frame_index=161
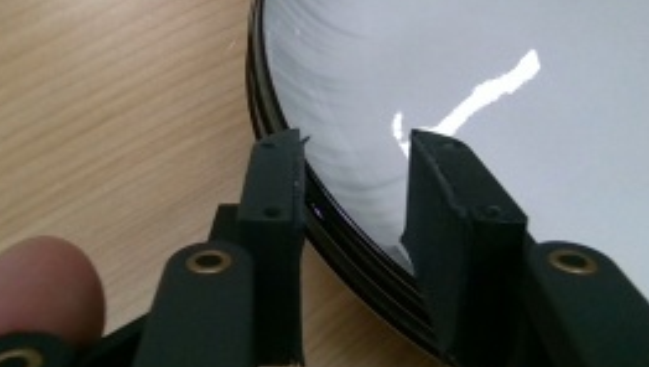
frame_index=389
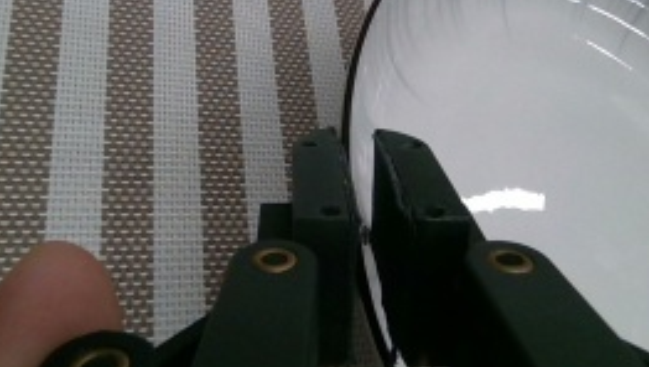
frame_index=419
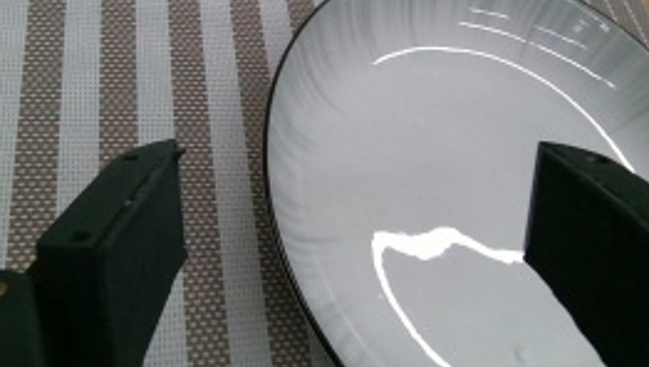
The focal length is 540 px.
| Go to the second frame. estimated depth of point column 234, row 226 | 131 millimetres. |
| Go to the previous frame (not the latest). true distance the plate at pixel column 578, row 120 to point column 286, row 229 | 131 millimetres. |
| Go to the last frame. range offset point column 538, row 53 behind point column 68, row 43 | 47 millimetres. |
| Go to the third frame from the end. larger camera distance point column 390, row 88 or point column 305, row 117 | Point column 390, row 88. |
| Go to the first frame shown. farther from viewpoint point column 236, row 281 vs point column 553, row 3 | Point column 553, row 3. |
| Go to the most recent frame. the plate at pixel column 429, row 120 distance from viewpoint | 202 millimetres. |
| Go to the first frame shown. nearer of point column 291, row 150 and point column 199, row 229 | Point column 291, row 150. |
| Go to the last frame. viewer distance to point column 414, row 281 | 174 millimetres. |
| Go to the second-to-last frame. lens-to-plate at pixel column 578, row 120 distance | 175 millimetres. |
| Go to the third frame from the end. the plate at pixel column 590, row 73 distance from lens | 166 millimetres. |
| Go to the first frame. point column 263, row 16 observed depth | 114 millimetres. |
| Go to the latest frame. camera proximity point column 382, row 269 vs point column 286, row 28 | Point column 382, row 269. |
